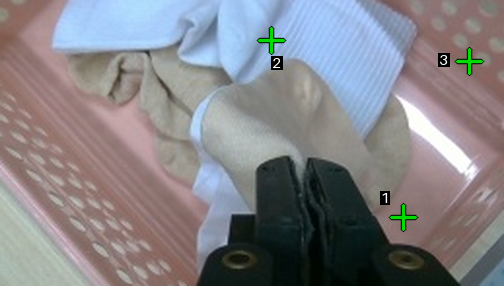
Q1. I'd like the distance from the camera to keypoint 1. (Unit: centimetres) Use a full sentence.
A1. The distance between the lens and keypoint 1 is 23 cm.

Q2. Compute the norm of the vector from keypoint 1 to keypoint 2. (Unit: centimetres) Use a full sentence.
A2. A string stretched from keypoint 1 to keypoint 2 would measure 12 cm.

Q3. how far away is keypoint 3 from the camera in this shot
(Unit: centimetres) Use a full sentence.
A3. The photo places keypoint 3 at a depth of 23 cm.

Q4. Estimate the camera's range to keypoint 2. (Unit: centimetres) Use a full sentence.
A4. From the viewpoint of this photo, keypoint 2 is 22 cm away.

